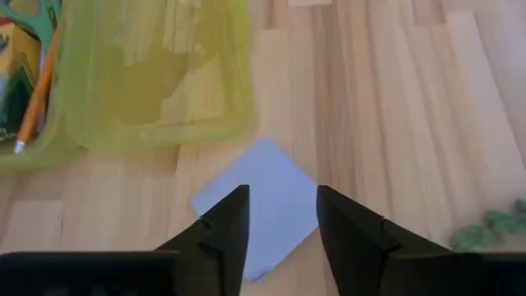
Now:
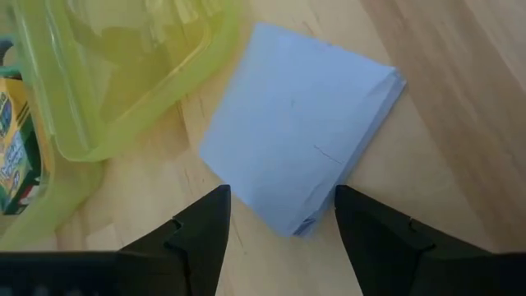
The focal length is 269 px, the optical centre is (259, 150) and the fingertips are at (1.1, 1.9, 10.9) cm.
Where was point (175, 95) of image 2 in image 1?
[179, 137]
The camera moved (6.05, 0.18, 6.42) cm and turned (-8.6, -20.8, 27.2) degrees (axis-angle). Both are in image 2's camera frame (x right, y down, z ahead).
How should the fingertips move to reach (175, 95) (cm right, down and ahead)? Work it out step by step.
Same point in image 1: (179, 137)
Lens distortion: small
Corrected for the turn = (179, 137) rotated by (8.6, 20.8, -27.2) degrees = (269, 113)
Shift in x = 269 - 175 = 94 px
Pixels from centre = 269 - 259 = 10 px
Depth = (focal length · move right - pixels from centre · move ahead) / shift = (269 · 6.05 - 10 · 6.42) / 94 = (1627.45 - 64.2) / 94 = 1563.25 / 94 = 16.6 cm
Right of the camera = (x - centre x) · depth / focal length = (175 - 259) · 16.6 / 269 = -5.2 cm
Down from the camera = (y - centre y) · depth / focal length = (95 - 150) · 16.6 / 269 = -3.4 cm
From the fingertips = (right, down, depth) - fingertips = (-5.2, -3.4, 16.6) - (1.1, 1.9, 10.9) = (-6.3, -5.3, 5.7) cm
Is that point where the fingertips would close? no
